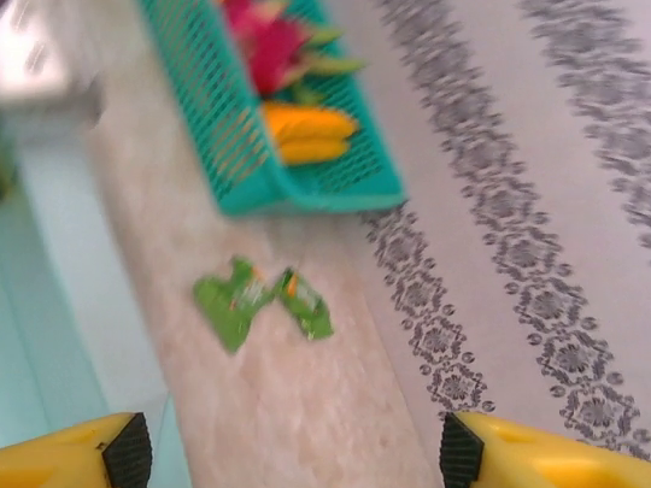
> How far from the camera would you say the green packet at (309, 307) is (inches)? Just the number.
19.1
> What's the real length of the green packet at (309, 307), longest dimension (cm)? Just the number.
7.8
